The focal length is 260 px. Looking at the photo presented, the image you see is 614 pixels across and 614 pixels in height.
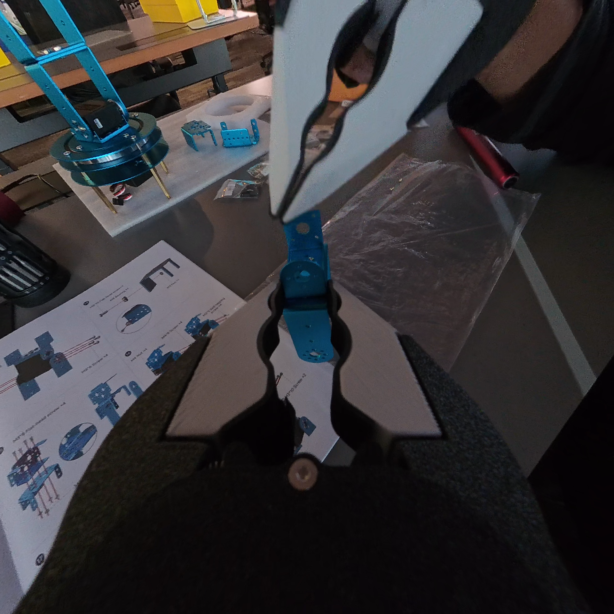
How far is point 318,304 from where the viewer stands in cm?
13.9

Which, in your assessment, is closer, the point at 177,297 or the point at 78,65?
the point at 177,297

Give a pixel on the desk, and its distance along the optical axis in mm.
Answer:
[216, 232], 305 mm

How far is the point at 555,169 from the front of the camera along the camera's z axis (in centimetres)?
30.4

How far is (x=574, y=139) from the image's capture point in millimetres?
233

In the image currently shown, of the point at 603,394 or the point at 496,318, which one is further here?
the point at 603,394

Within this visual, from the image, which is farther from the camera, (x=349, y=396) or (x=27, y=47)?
(x=27, y=47)

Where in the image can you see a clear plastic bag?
(432,249)

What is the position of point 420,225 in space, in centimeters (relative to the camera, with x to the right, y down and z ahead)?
(12.1, -8.7, 27.6)

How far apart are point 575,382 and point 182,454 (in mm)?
243

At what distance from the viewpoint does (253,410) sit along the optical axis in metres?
0.07

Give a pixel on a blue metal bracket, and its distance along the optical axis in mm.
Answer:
(309,332), 156 mm

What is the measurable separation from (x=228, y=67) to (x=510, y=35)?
1388 mm

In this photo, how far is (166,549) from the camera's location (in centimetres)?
4.2

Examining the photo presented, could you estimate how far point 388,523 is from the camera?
1.77 inches

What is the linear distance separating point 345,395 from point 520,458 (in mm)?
160

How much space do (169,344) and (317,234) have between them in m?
0.17

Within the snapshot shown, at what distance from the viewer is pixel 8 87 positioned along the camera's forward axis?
76.8cm

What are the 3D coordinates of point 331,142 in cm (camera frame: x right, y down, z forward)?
(1.0, -7.1, 11.1)

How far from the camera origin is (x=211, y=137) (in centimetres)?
43.8

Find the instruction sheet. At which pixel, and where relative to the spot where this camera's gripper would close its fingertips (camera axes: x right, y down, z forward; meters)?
(99,349), offset (-0.183, 0.052, 0.075)
